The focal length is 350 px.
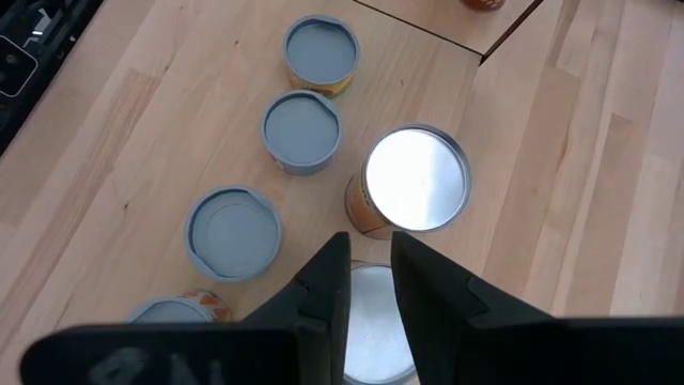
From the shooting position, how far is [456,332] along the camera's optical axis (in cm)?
6.2

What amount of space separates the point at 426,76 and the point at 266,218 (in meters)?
0.21

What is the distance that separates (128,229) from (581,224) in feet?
1.51

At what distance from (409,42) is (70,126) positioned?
0.34m

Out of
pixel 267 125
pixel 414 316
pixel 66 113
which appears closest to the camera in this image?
pixel 414 316

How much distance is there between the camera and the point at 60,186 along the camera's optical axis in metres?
0.32

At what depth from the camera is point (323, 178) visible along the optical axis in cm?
30.5

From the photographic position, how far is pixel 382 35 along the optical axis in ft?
1.10

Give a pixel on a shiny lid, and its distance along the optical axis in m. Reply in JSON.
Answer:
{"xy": [416, 179], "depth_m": 0.212}

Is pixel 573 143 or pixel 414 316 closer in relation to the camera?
pixel 414 316

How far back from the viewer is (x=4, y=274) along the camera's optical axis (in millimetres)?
301

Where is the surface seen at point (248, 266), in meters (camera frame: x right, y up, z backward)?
(-0.065, -0.051, -0.233)

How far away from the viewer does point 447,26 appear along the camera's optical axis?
39.7 centimetres

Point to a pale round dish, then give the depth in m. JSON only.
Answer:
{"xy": [373, 320], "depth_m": 0.194}

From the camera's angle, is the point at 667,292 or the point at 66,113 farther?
the point at 667,292

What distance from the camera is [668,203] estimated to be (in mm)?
388

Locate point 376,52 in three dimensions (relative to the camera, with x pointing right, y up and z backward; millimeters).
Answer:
(30, 133, -331)

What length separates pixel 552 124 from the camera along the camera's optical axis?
0.39 meters

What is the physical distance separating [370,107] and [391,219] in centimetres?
14.9
